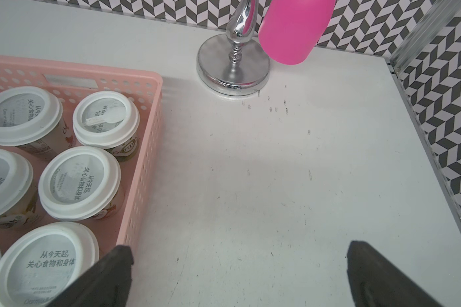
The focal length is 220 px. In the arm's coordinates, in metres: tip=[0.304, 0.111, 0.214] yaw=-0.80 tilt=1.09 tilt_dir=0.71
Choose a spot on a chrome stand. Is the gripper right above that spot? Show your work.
Chrome stand: at (232, 60)
Going straight down, the gripper lands at: (209, 279)
Gap right in the image ≈ 0.031 m
Gap up in the image ≈ 0.329 m
Image right, in the arm's axes = (cos(yaw), sin(yaw)) = (cos(-0.80), sin(-0.80)) = (0.697, -0.717)
Image up, in the arm's axes = (-sin(yaw), cos(yaw)) = (0.717, 0.697)
Move = gap right × image right + gap up × image up = 0.031 × (0.697, -0.717) + 0.329 × (0.717, 0.697) = (0.258, 0.207) m
Goal = tip + move = (0.304, 0.111) + (0.258, 0.207) = (0.562, 0.318) m
Distance to move = √(0.258² + 0.207²) = 0.331 m
Lined up (within 0.02 m)? 0.331 ≥ 0.02, so no
